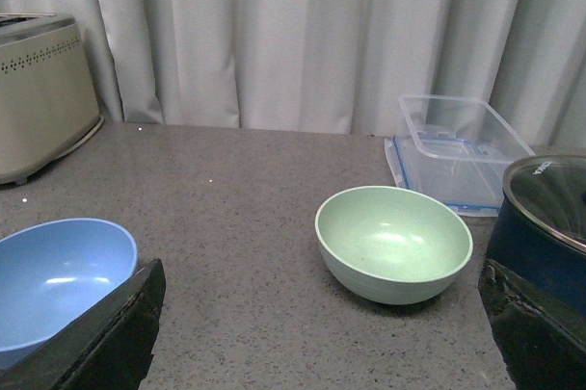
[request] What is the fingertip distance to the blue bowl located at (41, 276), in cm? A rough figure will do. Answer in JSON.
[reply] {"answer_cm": 34}
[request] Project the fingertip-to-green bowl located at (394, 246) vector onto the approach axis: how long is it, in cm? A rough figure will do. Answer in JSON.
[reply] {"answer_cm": 23}
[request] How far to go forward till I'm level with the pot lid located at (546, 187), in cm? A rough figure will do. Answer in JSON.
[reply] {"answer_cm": 23}
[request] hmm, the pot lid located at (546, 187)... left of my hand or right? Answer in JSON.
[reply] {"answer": "right"}
